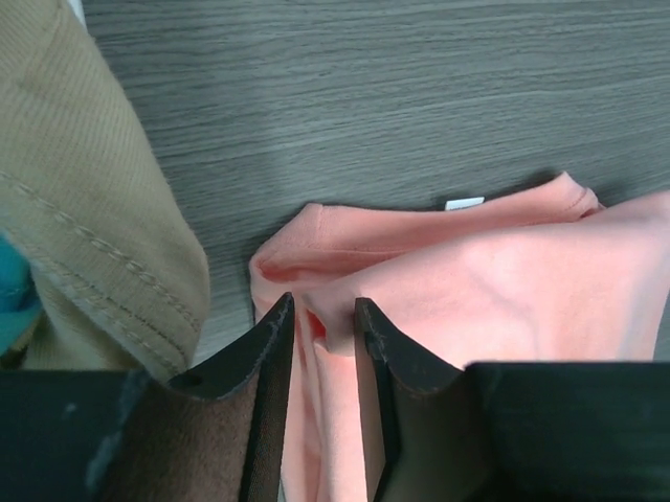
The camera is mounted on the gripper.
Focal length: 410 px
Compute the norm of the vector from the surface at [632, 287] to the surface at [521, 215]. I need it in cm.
Roughly 7.5cm.

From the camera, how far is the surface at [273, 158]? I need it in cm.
Roughly 17.4cm.

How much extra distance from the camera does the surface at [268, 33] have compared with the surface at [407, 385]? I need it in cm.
Roughly 9.6cm.

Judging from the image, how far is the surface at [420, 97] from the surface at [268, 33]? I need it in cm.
Roughly 7.6cm.

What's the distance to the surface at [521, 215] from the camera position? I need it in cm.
Roughly 22.3cm.

